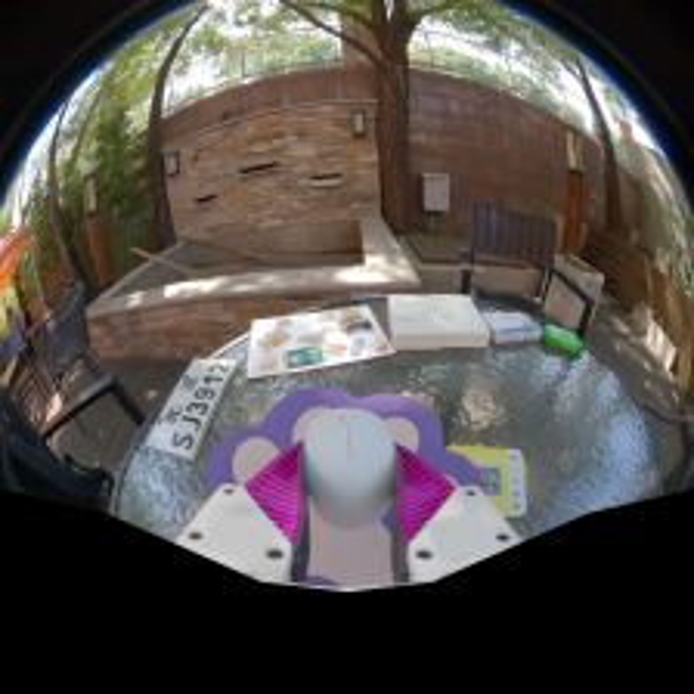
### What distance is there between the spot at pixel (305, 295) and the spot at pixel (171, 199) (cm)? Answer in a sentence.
Measured in 3D, the distance from the spot at pixel (305, 295) to the spot at pixel (171, 199) is 281 centimetres.

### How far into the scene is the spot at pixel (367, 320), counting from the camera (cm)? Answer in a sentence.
The spot at pixel (367, 320) sits 47 centimetres from the camera.

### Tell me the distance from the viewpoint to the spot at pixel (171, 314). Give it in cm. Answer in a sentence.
The spot at pixel (171, 314) appears at a camera distance of 136 centimetres.

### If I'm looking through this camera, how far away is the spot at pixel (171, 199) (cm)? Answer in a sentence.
Looking through the camera, the spot at pixel (171, 199) is about 246 centimetres away.

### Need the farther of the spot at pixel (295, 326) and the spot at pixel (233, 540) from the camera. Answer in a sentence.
Between the spot at pixel (295, 326) and the spot at pixel (233, 540), the more distant from the lens is the spot at pixel (295, 326).

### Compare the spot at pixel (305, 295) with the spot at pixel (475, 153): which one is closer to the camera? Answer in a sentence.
Between the spot at pixel (305, 295) and the spot at pixel (475, 153), the one closer to the camera is the spot at pixel (305, 295).

